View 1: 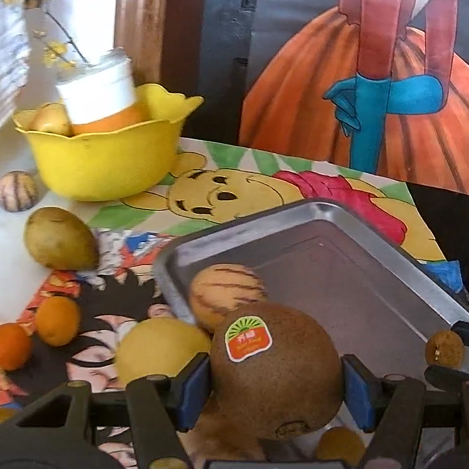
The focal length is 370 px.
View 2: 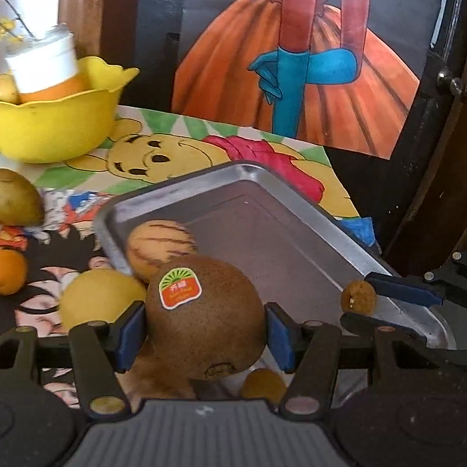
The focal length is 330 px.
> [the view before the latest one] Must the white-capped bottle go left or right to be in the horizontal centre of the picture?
right
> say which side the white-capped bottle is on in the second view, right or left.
left
